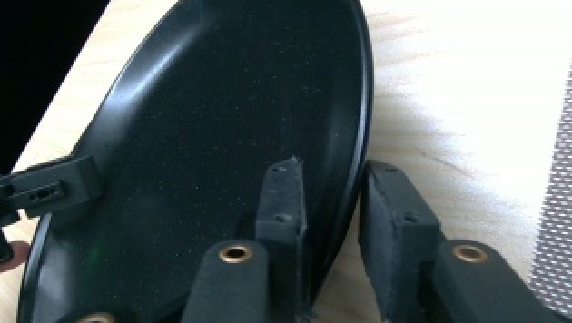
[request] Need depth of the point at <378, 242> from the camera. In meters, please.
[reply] About 0.084 m from the camera.
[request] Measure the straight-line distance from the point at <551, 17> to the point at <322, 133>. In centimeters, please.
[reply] The distance is about 10.4 cm.
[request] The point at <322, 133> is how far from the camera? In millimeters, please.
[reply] Approximately 140 mm.
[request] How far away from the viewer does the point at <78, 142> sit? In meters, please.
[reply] It's 0.247 m away.
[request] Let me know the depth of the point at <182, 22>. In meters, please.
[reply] That's 0.235 m.
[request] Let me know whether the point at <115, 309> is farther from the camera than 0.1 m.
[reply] no
